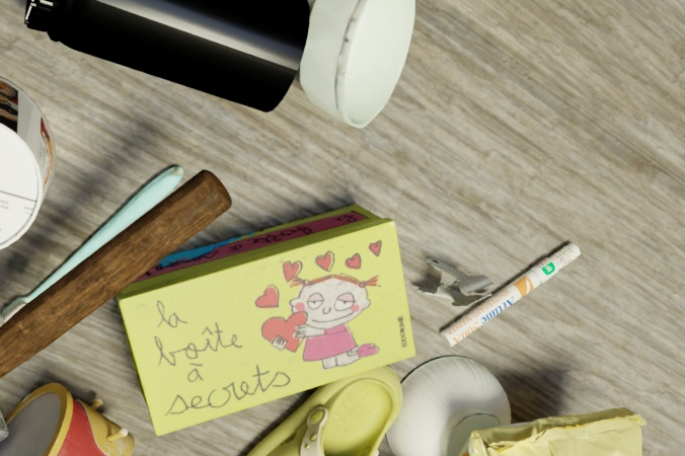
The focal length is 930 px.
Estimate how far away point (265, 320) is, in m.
0.696
